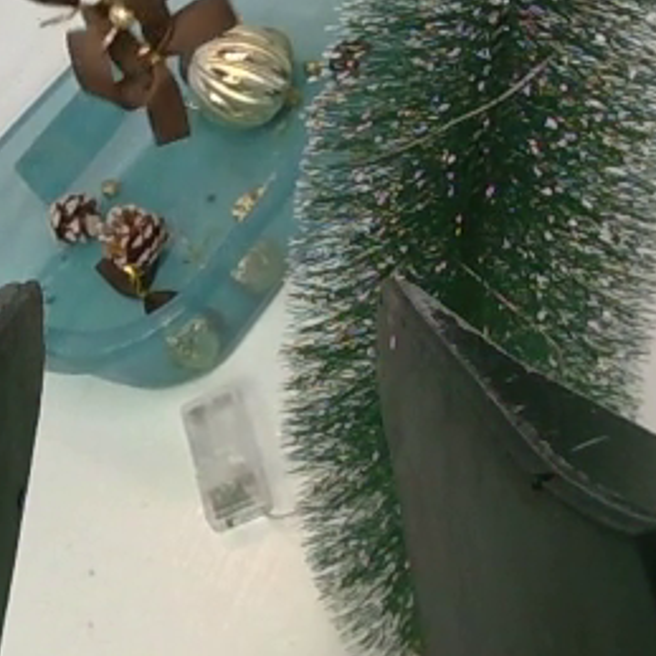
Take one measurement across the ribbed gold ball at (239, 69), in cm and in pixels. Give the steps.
Actual size: about 7.3 cm
Opposite edges: (239, 26), (239, 125)
Size in pixels = 125 - 26 = 99 px
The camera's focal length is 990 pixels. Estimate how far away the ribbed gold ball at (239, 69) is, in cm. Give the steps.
Depth = focal length * actual size / size in pixels = 990 * 7.3 / 99 = 73.0 cm
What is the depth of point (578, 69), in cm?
23.7
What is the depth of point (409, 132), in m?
0.271
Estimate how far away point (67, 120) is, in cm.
74.4
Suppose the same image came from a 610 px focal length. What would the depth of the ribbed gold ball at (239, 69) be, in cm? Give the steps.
Depth = focal length * actual size / size in pixels = 610 * 7.3 / 99 = 45.0 cm
